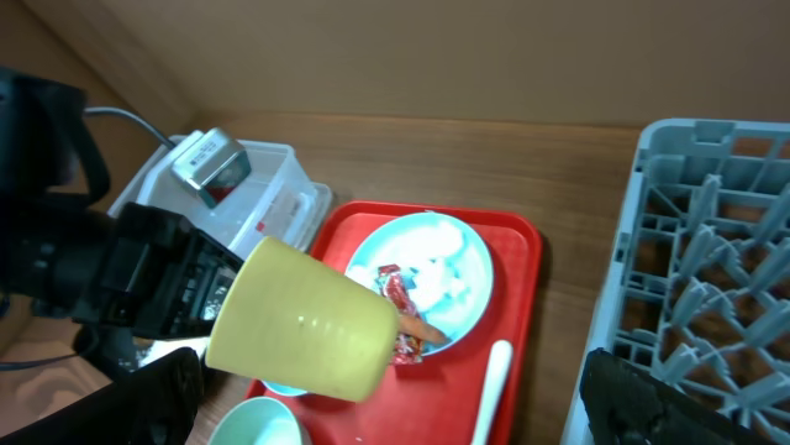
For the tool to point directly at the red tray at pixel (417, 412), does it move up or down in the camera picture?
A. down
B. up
A
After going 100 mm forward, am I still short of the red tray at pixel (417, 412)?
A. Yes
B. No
A
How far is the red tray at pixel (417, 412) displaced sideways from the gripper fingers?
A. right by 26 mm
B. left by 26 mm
A
